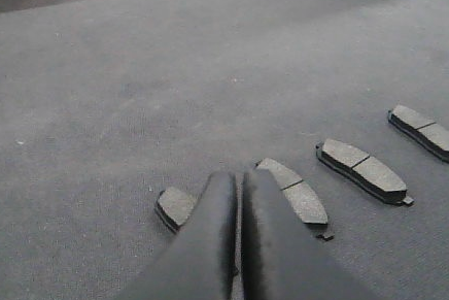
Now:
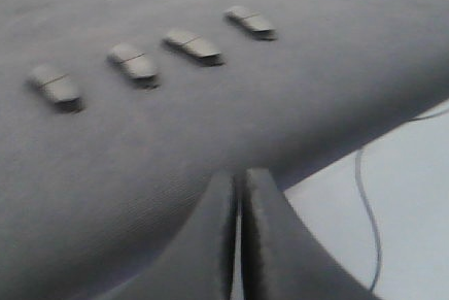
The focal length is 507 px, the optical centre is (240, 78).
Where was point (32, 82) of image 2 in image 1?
[162, 213]
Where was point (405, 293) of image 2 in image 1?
out of view
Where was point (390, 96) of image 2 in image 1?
out of view
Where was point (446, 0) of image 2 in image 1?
out of view
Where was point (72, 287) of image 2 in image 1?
out of view
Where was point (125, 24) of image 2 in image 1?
[260, 121]
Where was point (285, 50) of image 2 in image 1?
out of view
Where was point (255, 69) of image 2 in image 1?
out of view
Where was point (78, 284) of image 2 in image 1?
out of view
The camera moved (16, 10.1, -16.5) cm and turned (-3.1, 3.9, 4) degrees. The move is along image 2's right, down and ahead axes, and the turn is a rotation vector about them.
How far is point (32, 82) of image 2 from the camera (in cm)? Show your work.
Same point in image 1: (162, 213)
Lens distortion: small
Without the rotation = (162, 213) rotated by (3.1, -3.9, -4) degrees = (136, 192)
Shift in y = 192 - 82 = 110 px
Pixels from centre = 192 - 78 = 114 px
Depth = (focal length × move down - pixels from centre × move ahead) / shift = (507 × 10.1 - 114 × (-16.5)) / 110 = (5120.7 - (-1881)) / 110 = 7001.7 / 110 = 63.7 cm
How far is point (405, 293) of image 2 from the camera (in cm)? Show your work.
Same point in image 1: out of view, so can't triangulate
Depth by eye ≈ 133.0 cm
